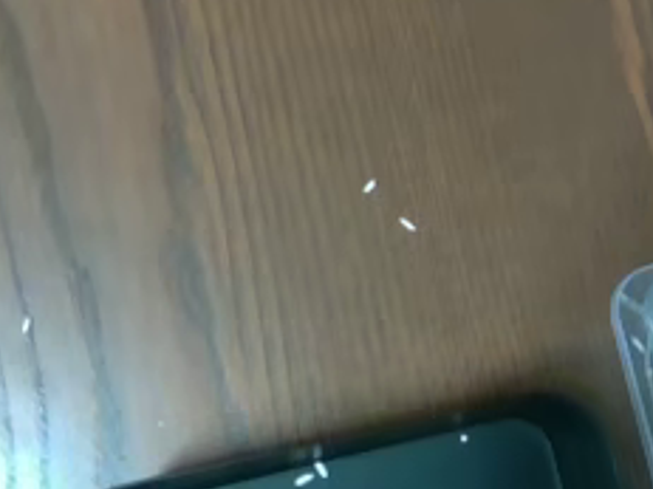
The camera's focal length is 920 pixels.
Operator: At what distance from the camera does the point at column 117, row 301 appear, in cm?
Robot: The depth is 34.8 centimeters.
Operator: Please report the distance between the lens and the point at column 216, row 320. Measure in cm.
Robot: Depth: 34.9 centimeters.
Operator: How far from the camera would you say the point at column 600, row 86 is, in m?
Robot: The point at column 600, row 86 sits about 0.373 meters away.
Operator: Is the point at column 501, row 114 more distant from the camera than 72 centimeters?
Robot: No.
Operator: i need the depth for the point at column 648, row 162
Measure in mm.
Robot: Depth: 368 millimeters.
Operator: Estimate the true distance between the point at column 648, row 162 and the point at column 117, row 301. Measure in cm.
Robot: Somewhere around 21.7 centimeters.
